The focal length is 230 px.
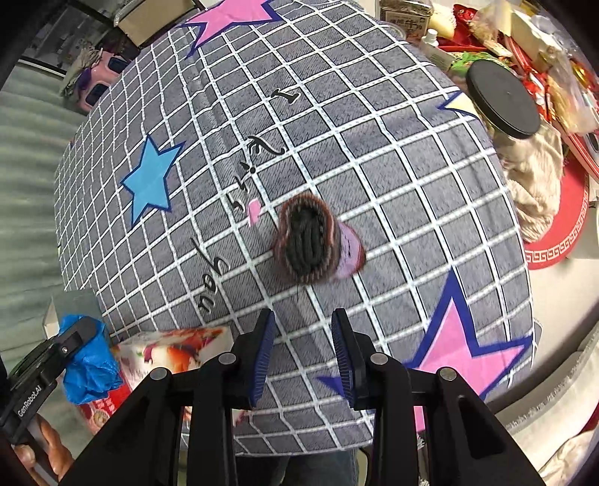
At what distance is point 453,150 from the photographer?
0.167 metres

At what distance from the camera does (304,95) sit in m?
0.198

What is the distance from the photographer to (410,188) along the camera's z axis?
0.182m

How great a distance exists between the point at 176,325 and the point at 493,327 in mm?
357

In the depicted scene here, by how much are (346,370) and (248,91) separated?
27.7cm

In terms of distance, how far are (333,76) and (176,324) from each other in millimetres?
338

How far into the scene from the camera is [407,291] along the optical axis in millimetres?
188

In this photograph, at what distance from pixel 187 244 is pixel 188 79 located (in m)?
0.245

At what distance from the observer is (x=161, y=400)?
51 millimetres

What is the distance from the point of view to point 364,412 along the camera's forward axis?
19.3 centimetres

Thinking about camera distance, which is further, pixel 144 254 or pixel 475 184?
pixel 144 254

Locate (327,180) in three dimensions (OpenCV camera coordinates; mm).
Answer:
(23, -67, 198)

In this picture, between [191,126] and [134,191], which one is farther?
[134,191]

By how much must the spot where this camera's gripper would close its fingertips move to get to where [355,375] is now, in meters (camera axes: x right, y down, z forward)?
(0.017, 0.004, -0.061)

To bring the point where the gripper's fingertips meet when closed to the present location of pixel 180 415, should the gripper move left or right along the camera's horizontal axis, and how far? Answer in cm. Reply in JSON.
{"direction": "left", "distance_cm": 4.3}

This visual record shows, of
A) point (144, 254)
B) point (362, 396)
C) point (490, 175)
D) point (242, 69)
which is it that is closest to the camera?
point (362, 396)

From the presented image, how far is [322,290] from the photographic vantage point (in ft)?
0.674

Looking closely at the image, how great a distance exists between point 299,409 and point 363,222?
0.669 feet

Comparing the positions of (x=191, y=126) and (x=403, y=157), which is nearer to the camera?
(x=403, y=157)

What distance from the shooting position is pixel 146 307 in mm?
259

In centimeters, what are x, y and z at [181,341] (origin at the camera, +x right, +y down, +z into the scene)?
(-11.8, 8.4, 19.3)

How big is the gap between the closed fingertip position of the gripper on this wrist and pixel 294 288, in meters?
0.083

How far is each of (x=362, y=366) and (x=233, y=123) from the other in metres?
0.254

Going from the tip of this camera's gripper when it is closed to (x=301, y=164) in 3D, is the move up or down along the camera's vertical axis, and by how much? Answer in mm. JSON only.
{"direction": "up", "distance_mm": 121}

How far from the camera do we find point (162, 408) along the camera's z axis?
48 millimetres

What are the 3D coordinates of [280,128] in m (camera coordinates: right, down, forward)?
(-0.021, -0.128, 0.205)

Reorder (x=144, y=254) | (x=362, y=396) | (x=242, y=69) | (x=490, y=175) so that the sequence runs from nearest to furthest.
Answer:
(x=362, y=396), (x=490, y=175), (x=242, y=69), (x=144, y=254)
